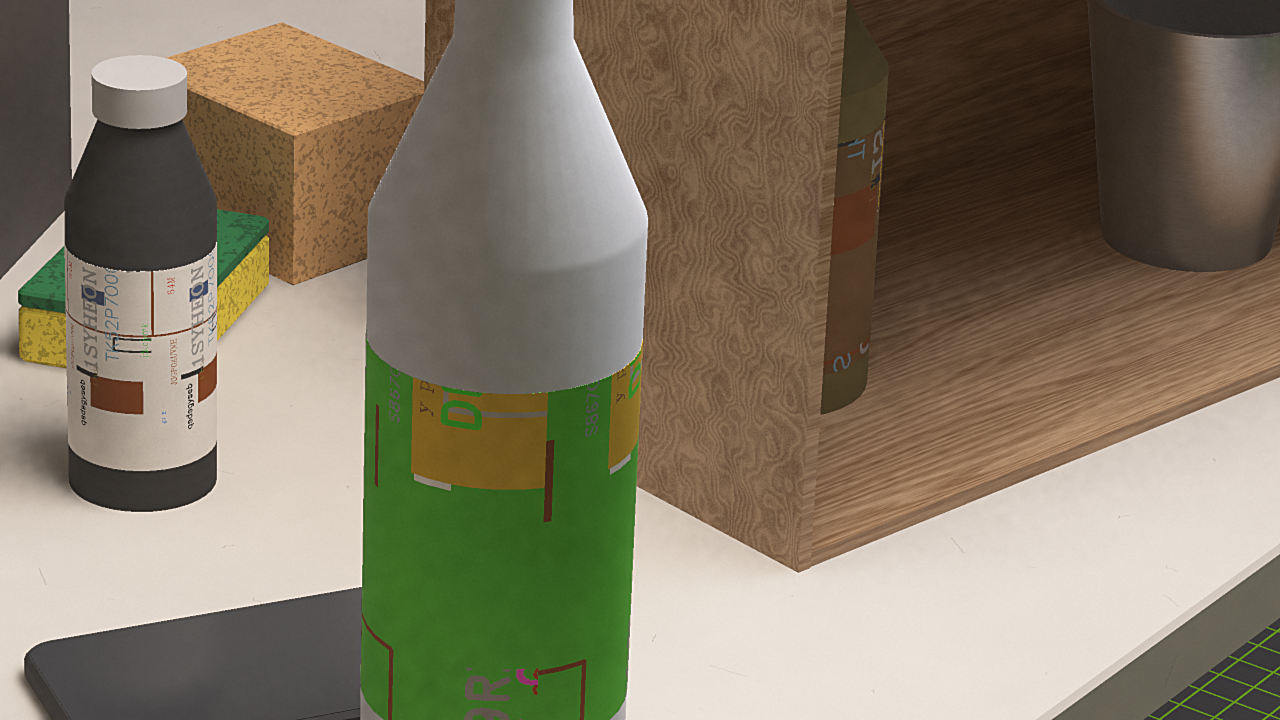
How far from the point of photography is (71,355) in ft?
4.659

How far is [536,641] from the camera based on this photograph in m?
1.210

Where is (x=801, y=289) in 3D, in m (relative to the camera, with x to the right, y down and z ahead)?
(0.050, -0.022, 1.373)

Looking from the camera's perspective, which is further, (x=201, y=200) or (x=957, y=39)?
(x=957, y=39)

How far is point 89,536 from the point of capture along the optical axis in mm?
1413

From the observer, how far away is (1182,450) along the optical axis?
150.2 centimetres

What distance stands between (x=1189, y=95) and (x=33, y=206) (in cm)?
42.3

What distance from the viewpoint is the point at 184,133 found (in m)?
1.397

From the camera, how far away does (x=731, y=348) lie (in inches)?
55.35

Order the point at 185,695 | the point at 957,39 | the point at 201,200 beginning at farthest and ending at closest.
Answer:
the point at 957,39 > the point at 201,200 > the point at 185,695

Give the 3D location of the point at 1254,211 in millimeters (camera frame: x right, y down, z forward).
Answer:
(226, -55, 1618)

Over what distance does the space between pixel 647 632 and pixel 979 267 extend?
11.94 inches

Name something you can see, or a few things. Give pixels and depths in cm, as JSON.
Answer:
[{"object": "box", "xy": [297, 139], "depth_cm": 157.1}]

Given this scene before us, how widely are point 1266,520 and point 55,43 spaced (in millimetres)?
480

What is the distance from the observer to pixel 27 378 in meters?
1.517

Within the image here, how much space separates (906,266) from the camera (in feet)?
5.313

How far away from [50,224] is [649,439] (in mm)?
299

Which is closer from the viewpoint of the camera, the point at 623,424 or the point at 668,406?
the point at 623,424
